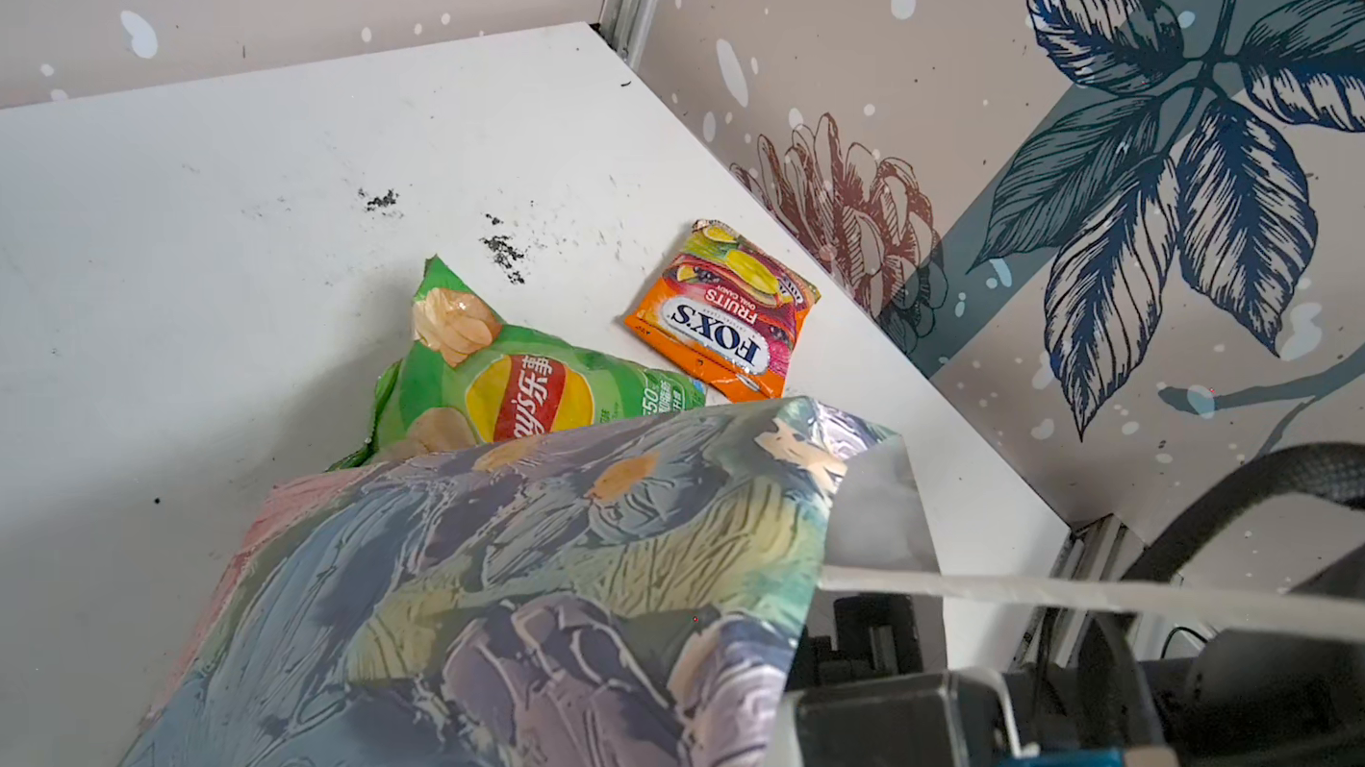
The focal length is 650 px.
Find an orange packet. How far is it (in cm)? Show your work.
Location: (721, 309)
Opposite edges: (664, 269), (790, 358)
Size in pixels = sqrt((790 - 664)**2 + (358 - 269)**2) = 154 px
Actual size ~ 12.6 cm
Distance = focal length * actual size / size in pixels = 650 * 12.6 / 154 = 53.2 cm
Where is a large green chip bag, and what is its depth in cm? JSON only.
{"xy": [491, 382], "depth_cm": 37.5}
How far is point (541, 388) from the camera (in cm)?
38.3
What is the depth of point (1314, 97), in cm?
42.1
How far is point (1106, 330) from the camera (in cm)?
57.3
